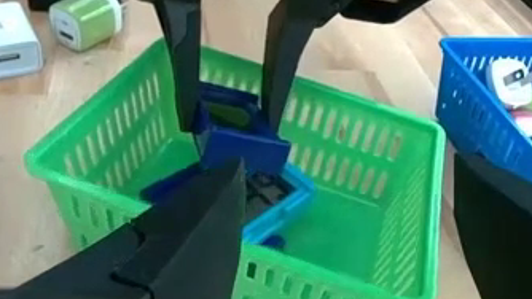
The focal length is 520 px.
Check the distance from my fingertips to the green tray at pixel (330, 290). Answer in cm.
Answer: 8 centimeters
